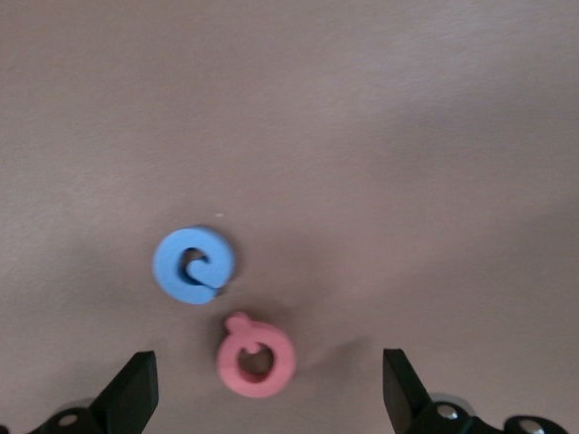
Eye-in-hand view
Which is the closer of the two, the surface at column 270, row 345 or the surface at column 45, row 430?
The surface at column 45, row 430 is in front.
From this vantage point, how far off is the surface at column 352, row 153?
Around 16.3cm.
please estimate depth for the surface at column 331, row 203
16.5cm.
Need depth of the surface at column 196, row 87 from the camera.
It's roughly 16.0cm from the lens.
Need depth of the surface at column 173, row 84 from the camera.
Depth: 16.0cm.
